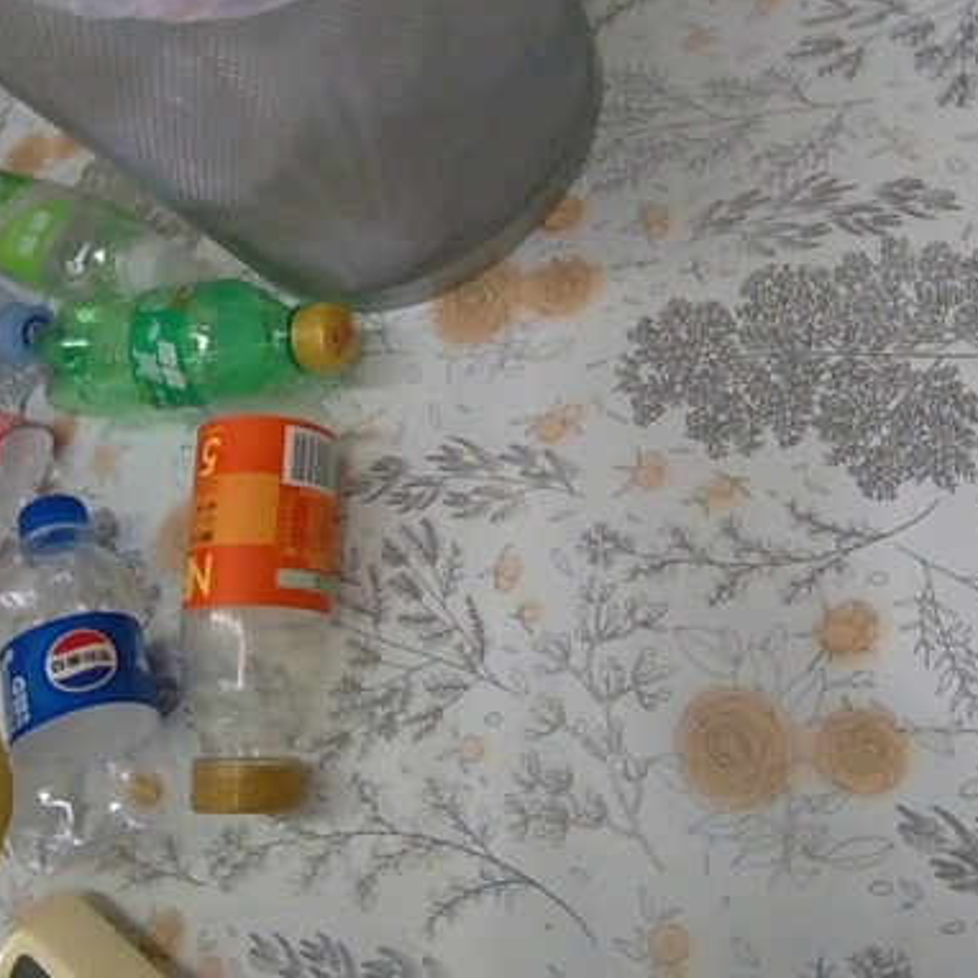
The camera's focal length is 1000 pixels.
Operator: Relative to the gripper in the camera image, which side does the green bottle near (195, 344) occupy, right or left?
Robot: left
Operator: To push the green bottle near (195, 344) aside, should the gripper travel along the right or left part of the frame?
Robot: left
